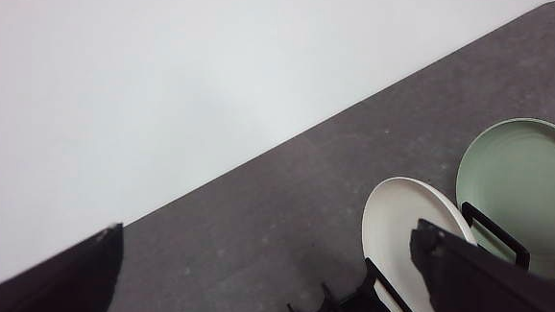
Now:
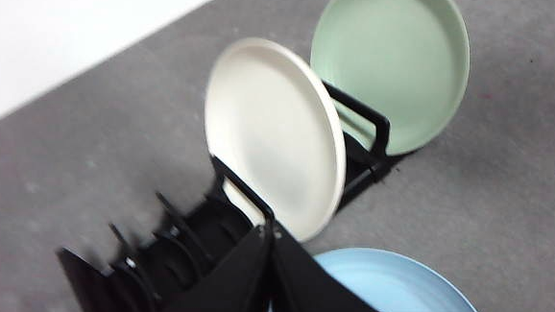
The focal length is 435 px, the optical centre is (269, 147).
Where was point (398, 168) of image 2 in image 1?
hidden
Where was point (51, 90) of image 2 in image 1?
[234, 170]
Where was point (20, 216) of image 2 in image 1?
[213, 276]
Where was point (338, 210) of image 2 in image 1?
out of view
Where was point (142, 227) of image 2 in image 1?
[304, 303]
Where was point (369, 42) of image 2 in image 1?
[514, 175]
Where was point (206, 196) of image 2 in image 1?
[358, 288]
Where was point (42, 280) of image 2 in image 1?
out of view
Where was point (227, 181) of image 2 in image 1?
[377, 282]
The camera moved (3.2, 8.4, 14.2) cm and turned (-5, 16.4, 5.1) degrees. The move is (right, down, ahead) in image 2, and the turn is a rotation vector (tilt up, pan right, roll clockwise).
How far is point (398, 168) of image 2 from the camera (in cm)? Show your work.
Match in image 1: hidden, so can't triangulate
Depth by eye ~ 49.7 cm
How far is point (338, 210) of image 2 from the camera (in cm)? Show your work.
Match in image 1: out of view, so can't triangulate
Depth by eye ~ 47.0 cm
